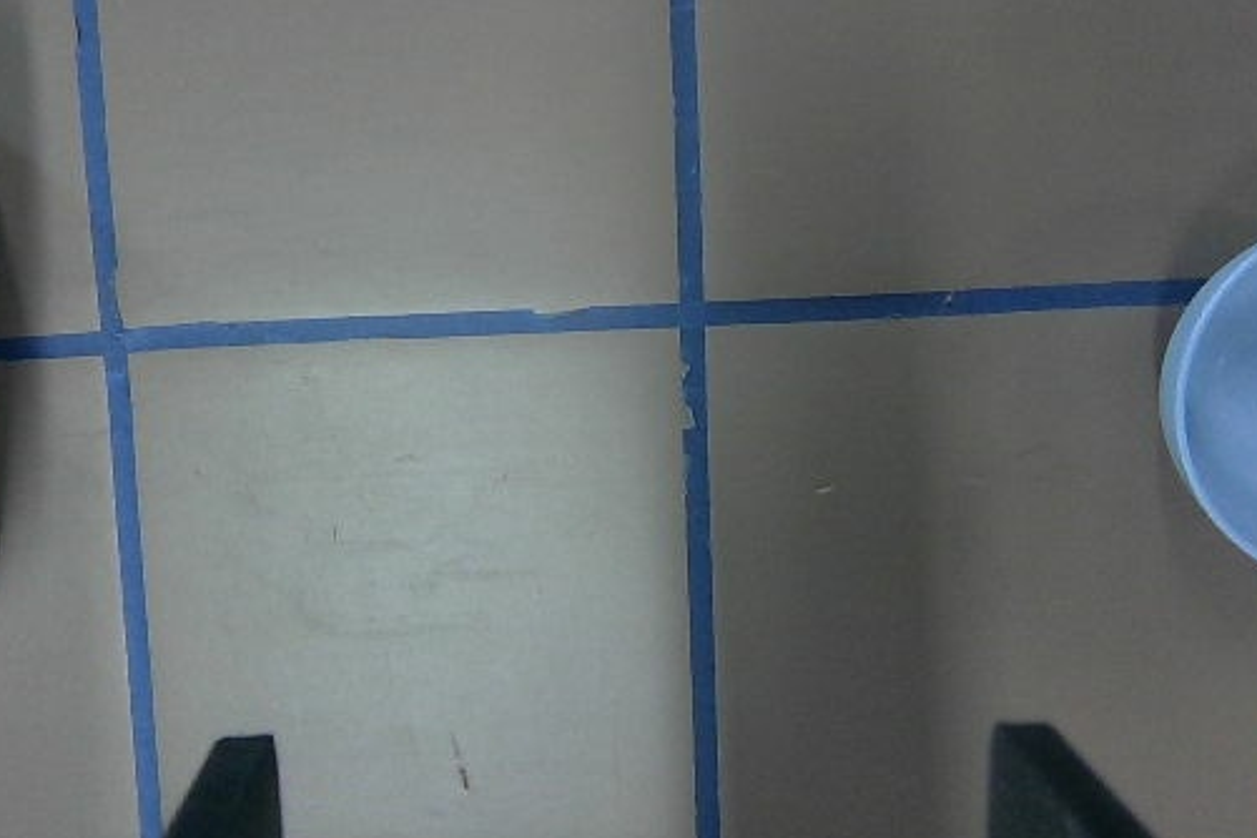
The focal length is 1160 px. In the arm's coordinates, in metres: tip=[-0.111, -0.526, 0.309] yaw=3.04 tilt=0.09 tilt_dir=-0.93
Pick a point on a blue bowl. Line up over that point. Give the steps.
Blue bowl: at (1245, 382)
Where the gripper would land: (622, 443)
Gap right in the image ≈ 0.240 m
Gap up in the image ≈ 0.021 m
Image right, in the arm's axes = (cos(yaw), sin(yaw)) = (cos(3.04), sin(3.04)) = (-0.995, 0.101)
Image up, in the arm's axes = (-sin(yaw), cos(yaw)) = (-0.101, -0.995)
Move = gap right · image right + gap up · image up = 0.240 · (-0.995, 0.101) + 0.021 · (-0.101, -0.995) = (-0.241, 0.003) m
New position = tip + move = (-0.111, -0.526) + (-0.241, 0.003) = (-0.352, -0.523) m
Length of the move = √((-0.241)² + 0.003²) = 0.241 m
Lined up before moving (within 0.02 m)? 0.241 ≥ 0.02, so no
